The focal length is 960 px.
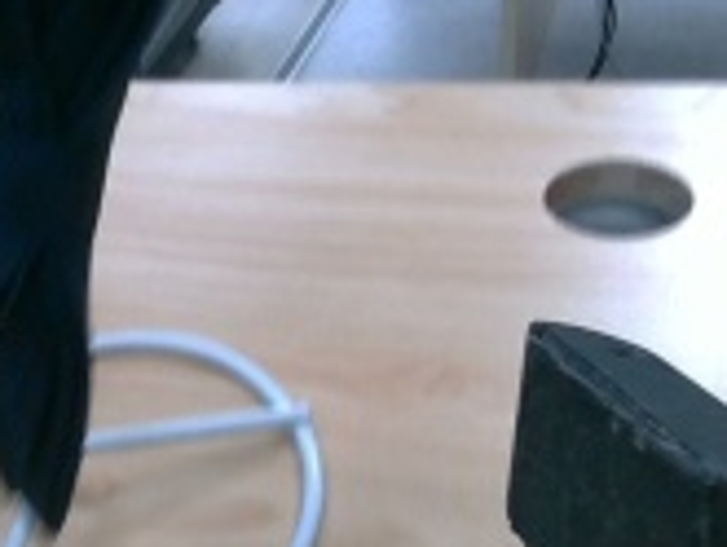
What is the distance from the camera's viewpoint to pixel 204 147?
42.3 cm

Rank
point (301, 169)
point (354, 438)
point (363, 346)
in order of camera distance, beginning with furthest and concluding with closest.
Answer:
point (301, 169) → point (363, 346) → point (354, 438)

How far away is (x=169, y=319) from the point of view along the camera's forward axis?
1.086ft

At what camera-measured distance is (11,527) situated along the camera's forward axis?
25.3 cm

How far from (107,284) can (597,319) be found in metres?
0.17

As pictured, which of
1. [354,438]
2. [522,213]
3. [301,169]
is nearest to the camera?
[354,438]

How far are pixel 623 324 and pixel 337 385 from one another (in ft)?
0.30

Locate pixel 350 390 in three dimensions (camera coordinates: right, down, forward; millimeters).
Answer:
(-5, 36, 299)

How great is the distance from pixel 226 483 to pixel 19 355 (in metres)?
0.14

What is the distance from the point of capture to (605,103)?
0.42m

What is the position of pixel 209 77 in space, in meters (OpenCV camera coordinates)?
(-0.303, -0.379, 1.866)

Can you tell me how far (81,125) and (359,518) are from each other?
0.16 m

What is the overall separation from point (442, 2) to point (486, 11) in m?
0.10

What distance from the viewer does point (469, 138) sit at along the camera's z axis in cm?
40.9

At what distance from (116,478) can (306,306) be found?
9.2cm

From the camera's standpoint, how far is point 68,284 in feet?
0.47

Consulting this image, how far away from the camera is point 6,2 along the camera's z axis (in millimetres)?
128

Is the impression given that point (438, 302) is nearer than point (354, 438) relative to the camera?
No

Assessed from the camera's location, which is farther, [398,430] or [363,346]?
[363,346]

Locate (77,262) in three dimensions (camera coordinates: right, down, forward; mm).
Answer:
(-44, -2, 142)

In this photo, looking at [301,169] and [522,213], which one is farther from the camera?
[301,169]

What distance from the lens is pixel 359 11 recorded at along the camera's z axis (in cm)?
202.8

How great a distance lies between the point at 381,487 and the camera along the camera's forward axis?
26.9cm
